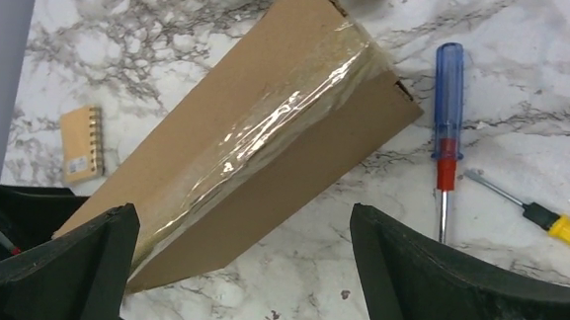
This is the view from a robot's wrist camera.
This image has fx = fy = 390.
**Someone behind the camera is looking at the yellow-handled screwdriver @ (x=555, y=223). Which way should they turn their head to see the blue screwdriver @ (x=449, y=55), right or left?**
left

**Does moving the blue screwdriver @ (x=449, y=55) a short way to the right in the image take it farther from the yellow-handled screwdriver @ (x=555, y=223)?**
no

